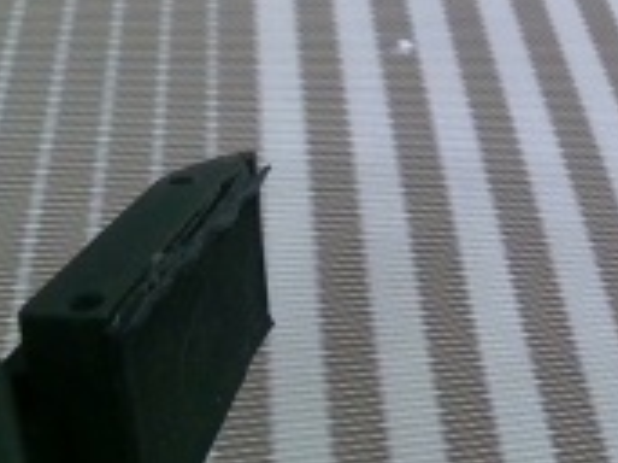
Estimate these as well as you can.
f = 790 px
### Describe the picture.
A dark gripper finger reaches in from the lower left over a woven surface with white and brownish-grey stripes, with a tiny white speck near the top.

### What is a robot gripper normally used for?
Grasping and moving objects

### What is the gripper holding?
Nothing visible

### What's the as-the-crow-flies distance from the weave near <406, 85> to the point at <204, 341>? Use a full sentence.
A string stretched from the weave near <406, 85> to the point at <204, 341> would measure 14.7 cm.

